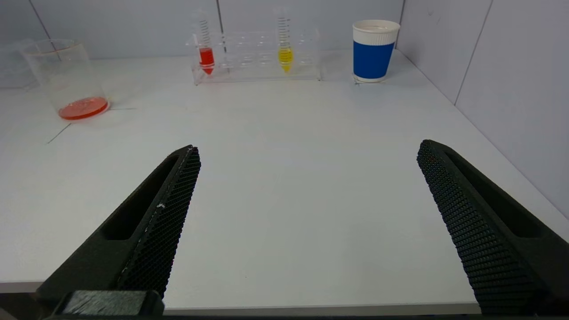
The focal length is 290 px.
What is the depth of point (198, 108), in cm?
46.9
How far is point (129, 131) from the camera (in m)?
0.419
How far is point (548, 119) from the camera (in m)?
0.284
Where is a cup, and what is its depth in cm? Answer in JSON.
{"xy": [374, 31], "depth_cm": 45.6}
